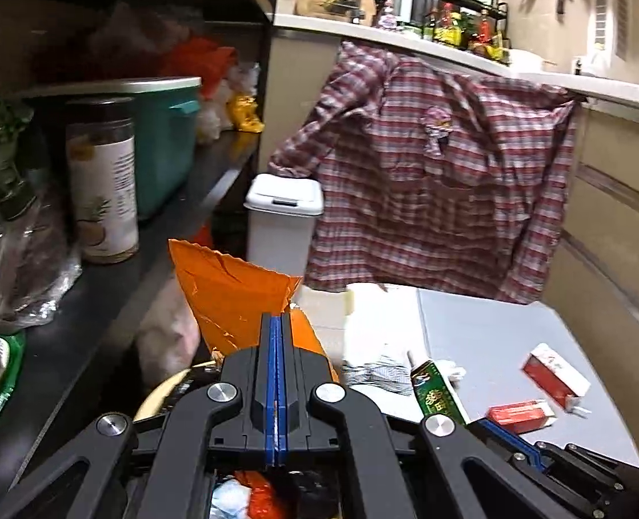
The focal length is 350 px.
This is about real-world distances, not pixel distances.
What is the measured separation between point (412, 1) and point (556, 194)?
123.8cm

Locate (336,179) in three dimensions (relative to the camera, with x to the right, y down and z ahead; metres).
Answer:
(0.055, -0.247, 1.080)

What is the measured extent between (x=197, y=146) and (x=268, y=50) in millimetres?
401

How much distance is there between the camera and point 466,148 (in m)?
0.92

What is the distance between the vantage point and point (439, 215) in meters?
1.07

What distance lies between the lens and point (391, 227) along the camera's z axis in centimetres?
117.1

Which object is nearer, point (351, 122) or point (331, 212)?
point (351, 122)

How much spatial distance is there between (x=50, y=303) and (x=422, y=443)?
0.28 meters

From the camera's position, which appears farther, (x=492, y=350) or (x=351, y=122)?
(x=351, y=122)

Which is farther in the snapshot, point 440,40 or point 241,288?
point 440,40

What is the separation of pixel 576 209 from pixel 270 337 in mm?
914

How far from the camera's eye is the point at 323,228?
44.26 inches

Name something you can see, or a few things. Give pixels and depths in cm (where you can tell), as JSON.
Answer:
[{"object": "grey table", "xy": [504, 336], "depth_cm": 57.6}, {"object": "white lidded bin", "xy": [283, 216], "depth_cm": 88.8}, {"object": "orange snack wrapper", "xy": [230, 291], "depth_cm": 14.8}, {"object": "green packet", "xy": [439, 391]}]

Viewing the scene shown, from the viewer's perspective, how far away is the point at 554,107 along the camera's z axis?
2.426ft

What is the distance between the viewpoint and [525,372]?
49.1cm

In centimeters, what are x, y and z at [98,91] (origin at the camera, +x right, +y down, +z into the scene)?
(-20.8, -15.9, 25.8)

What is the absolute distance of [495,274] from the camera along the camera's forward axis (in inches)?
38.59

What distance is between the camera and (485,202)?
92.3 centimetres
